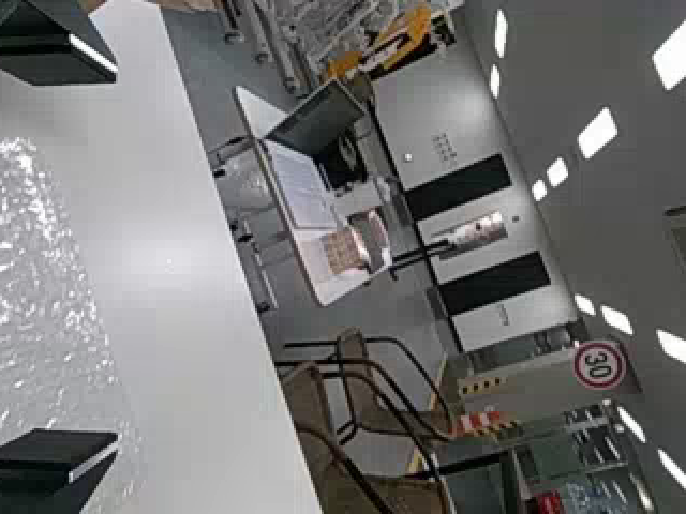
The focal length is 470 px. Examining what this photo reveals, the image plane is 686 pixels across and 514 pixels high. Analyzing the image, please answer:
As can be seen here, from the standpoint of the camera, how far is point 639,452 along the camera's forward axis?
27.580 ft

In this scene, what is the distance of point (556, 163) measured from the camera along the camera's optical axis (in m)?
7.053

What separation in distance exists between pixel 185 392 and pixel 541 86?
6.965 m

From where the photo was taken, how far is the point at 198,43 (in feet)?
9.571

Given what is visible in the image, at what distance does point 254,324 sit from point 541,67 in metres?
6.443

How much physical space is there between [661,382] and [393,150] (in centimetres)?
673.0

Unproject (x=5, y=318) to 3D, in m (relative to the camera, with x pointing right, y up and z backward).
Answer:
(-0.196, -0.036, -0.269)

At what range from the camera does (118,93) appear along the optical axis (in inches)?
19.36

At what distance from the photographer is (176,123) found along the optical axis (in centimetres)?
58.0

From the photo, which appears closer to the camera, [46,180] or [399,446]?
[46,180]

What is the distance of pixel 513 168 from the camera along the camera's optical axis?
9.845m

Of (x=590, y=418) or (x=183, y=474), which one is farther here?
(x=590, y=418)

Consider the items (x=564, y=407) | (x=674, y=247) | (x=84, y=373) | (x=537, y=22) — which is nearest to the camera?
(x=84, y=373)

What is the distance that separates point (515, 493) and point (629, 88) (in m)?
3.656

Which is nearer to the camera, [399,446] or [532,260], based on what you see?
[399,446]

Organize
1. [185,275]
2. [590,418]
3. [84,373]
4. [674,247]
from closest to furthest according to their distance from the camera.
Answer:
[84,373]
[185,275]
[674,247]
[590,418]

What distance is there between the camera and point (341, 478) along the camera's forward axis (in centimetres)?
149.1

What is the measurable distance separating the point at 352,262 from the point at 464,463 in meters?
1.113

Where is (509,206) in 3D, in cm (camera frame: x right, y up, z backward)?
(356.4, 108.5, -996.8)

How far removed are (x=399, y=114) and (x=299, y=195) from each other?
9599mm

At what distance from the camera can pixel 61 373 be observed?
0.957ft

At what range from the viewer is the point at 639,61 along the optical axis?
3.468m

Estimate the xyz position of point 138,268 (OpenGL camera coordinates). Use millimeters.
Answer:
(-188, -11, -427)
